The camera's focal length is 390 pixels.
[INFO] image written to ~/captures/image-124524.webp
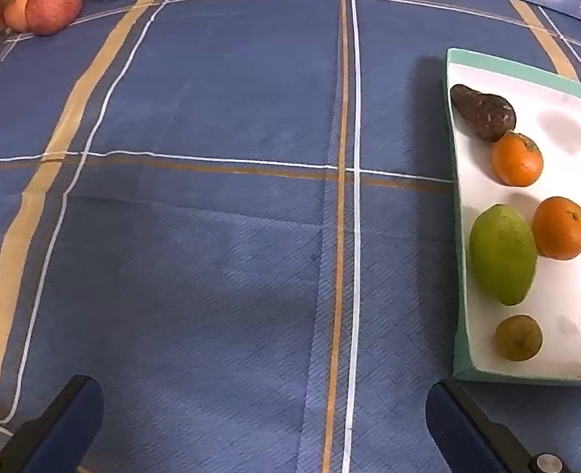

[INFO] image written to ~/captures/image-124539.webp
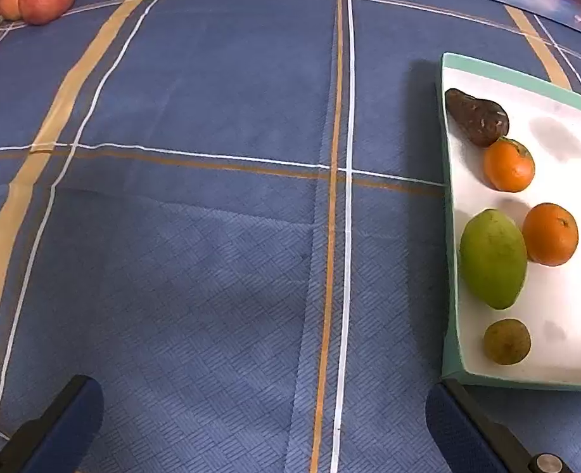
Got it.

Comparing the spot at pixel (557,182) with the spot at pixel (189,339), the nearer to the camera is the spot at pixel (189,339).
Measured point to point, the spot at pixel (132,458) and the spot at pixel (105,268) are 0.11 meters apart.
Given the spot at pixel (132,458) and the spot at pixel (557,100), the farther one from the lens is the spot at pixel (557,100).
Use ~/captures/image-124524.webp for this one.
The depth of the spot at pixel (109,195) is 0.24 meters.
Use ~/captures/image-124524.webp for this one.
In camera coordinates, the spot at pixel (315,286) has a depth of 0.21 meters.
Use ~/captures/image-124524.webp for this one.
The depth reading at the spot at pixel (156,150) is 0.26 meters.
